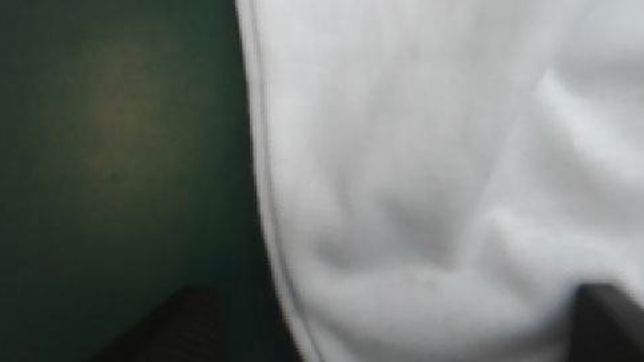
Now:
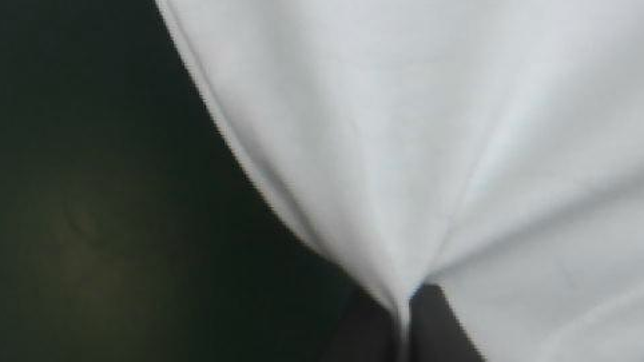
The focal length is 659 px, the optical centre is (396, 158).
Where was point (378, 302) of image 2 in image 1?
on the gripper
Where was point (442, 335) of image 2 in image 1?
on the gripper
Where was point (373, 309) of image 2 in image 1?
on the gripper
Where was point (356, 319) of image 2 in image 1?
on the gripper
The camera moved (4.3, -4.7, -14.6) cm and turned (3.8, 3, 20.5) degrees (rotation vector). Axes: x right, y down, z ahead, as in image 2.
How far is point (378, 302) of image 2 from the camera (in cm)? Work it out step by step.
Match in image 1: it moves with the camera, so can't triangulate
Depth ≈ 10.7 cm
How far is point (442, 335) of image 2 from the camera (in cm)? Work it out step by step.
Match in image 1: it moves with the camera, so can't triangulate
Depth ≈ 9.6 cm
